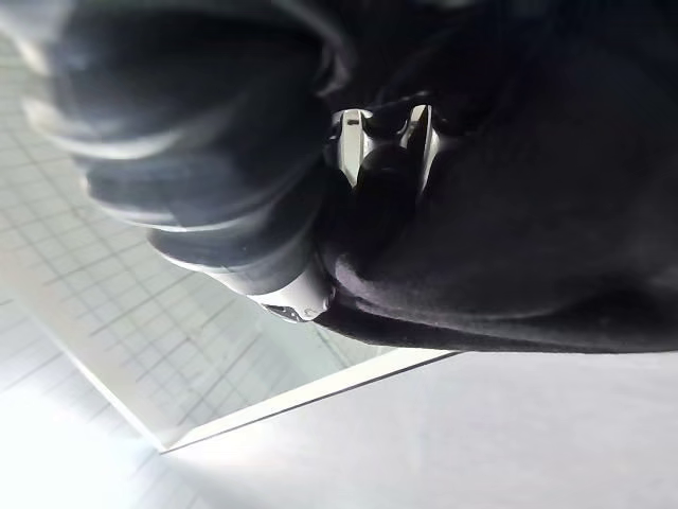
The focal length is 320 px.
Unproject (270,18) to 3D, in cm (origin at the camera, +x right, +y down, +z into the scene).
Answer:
(-0.8, -3.2, 4.1)

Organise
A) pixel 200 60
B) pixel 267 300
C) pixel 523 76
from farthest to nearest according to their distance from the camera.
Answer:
pixel 267 300 → pixel 523 76 → pixel 200 60

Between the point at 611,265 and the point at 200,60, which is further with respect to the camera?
the point at 611,265

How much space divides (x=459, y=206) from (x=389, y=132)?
0.143ft

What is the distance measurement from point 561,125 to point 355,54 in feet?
0.14

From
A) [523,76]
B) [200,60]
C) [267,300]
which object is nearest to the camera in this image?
[200,60]

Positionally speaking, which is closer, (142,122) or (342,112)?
(142,122)

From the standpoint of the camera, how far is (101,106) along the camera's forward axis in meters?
0.04

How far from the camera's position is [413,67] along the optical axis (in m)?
0.06

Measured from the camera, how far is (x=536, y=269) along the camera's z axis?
74 mm

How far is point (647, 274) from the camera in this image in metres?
0.07

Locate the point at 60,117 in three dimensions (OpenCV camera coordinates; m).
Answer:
(-0.039, -0.021, 0.046)

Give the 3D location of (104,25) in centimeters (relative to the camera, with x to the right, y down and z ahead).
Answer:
(-2.5, -2.6, 3.5)

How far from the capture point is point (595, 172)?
0.06 m

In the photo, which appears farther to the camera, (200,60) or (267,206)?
(267,206)

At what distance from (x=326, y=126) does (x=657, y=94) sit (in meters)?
0.06

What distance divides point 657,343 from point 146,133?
108mm

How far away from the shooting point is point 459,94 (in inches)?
2.74

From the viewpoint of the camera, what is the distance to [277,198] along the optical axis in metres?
0.06

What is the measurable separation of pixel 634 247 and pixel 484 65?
4.7cm

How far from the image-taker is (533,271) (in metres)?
0.07

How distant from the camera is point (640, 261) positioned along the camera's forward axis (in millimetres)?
65

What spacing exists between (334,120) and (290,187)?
0.02 m
